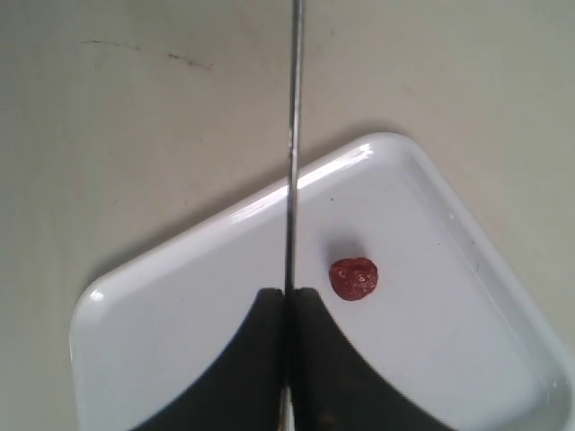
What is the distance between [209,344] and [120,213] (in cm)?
13.5

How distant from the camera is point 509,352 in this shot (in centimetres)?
21.9

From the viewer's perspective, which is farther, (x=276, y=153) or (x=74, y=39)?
(x=74, y=39)

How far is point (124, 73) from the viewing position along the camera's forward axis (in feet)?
1.39

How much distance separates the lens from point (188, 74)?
0.39 meters

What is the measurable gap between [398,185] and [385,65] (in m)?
0.10

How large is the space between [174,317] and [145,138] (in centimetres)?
16.0

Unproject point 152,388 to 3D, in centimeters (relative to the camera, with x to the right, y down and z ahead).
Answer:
(-8.2, 11.7, 27.3)

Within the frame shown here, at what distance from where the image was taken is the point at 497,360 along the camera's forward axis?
21.9cm

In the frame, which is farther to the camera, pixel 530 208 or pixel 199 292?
pixel 199 292

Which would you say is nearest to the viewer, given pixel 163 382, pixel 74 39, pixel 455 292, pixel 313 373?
pixel 313 373

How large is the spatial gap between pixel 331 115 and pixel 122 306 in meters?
0.20

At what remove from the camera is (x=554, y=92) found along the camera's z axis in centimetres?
27.1

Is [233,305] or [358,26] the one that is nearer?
[233,305]

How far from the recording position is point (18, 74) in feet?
1.59

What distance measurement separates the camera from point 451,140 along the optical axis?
0.28 m

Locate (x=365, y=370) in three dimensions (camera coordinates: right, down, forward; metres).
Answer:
(0.014, 0.031, 0.079)

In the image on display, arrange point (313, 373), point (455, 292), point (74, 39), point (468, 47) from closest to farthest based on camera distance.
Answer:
point (313, 373) < point (455, 292) < point (468, 47) < point (74, 39)

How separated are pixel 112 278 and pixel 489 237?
24.2 cm

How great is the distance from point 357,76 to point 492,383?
21.6cm

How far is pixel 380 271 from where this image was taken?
257 millimetres

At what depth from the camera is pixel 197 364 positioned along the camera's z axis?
270 mm

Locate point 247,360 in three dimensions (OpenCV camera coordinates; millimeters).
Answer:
(-7, 29, 81)
